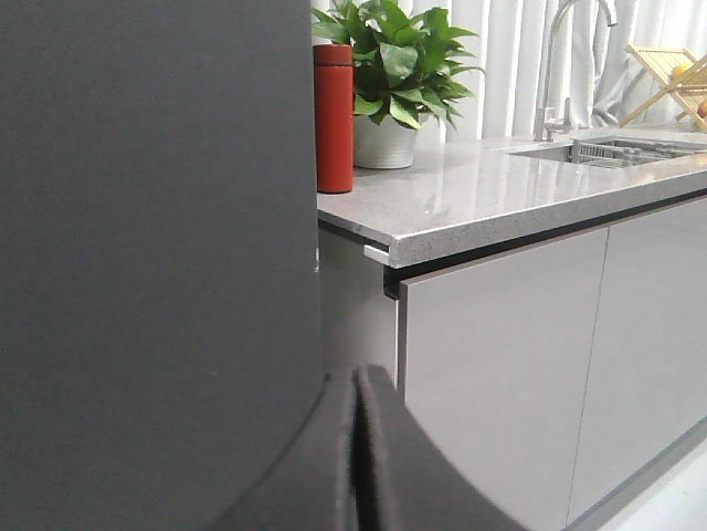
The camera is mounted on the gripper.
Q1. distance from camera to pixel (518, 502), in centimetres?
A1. 105.0

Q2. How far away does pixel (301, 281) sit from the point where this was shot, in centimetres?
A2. 52.1

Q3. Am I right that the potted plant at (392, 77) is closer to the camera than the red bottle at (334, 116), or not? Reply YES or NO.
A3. NO.

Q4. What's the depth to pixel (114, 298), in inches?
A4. 16.0

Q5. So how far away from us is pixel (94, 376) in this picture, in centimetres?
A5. 41.3

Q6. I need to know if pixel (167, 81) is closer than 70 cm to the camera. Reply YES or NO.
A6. YES.

